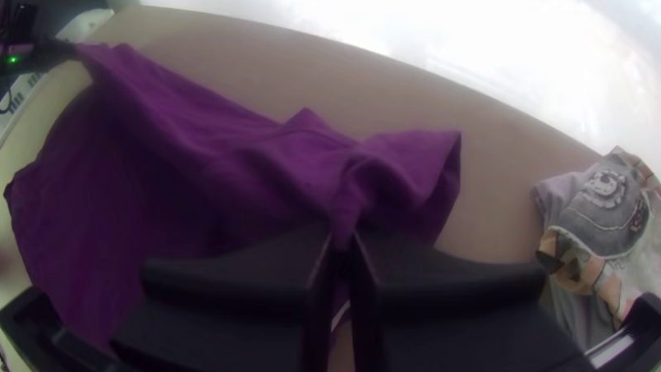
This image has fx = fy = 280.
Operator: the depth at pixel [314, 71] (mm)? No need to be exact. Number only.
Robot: 323
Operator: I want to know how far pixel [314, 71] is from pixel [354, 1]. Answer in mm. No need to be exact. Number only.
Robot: 286
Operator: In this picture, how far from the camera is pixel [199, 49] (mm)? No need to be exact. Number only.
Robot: 357
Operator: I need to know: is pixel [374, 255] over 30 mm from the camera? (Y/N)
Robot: Y
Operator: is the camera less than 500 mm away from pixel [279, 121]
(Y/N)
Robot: Y
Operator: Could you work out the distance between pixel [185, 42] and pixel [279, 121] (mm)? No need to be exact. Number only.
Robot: 257
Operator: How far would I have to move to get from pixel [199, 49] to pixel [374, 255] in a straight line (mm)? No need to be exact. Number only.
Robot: 420
